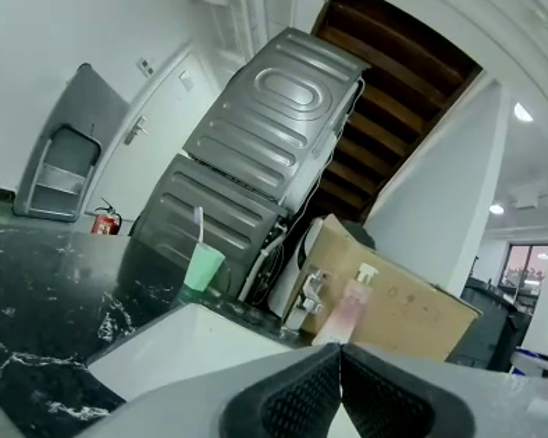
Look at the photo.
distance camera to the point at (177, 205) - 86.1 centimetres
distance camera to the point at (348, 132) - 191.7 centimetres
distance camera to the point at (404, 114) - 150.0 centimetres
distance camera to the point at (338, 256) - 54.0 centimetres
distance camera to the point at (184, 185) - 86.9 centimetres
